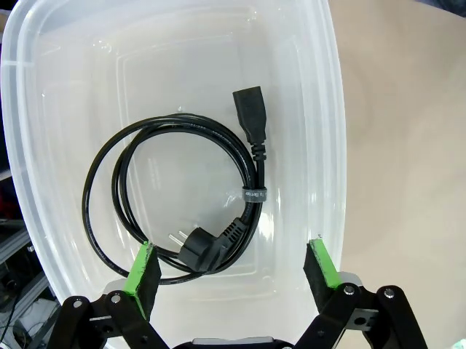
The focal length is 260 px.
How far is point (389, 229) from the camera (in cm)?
26.4
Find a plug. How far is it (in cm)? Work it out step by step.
Pixel: (202, 252)
Opposite edges: (207, 231), (216, 267)
Size in pixels = sqrt((216 - 207)^2 + (267 - 231)^2) = 37 px
Physical size ≈ 3.4 cm
Distance from the camera = focal length * physical size / size in pixels = 260 * 3.4 / 37 = 23.9 cm
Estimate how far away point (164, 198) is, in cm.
25.8
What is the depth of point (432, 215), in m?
0.257
